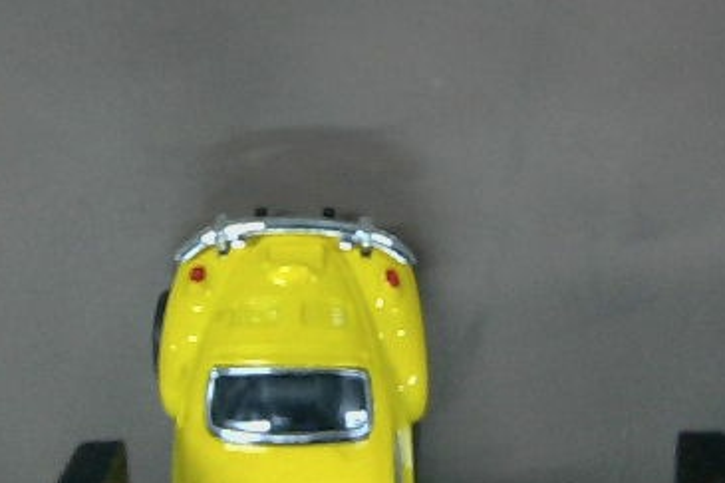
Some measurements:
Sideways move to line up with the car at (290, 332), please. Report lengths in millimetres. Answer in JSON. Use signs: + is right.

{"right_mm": -17}

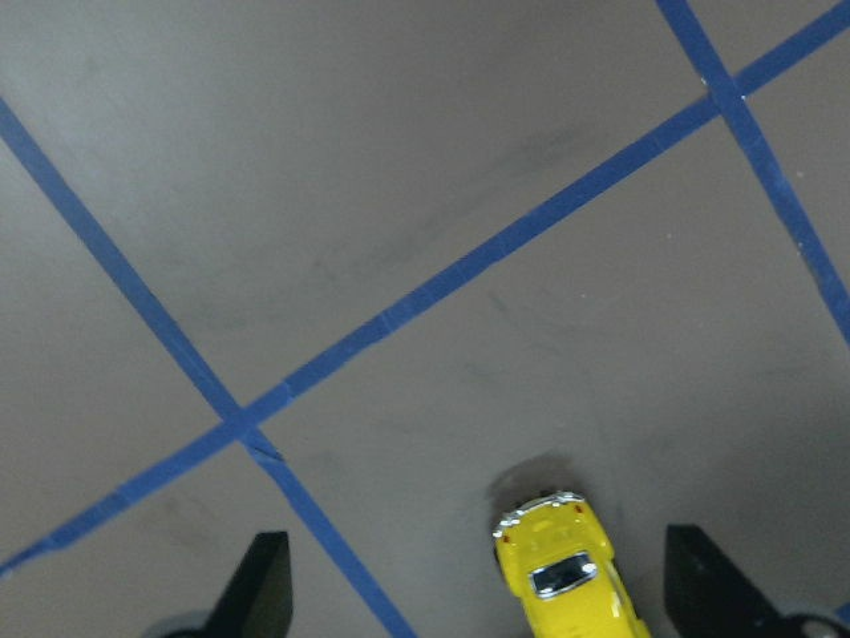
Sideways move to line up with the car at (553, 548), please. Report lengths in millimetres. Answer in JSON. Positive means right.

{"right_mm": 39}

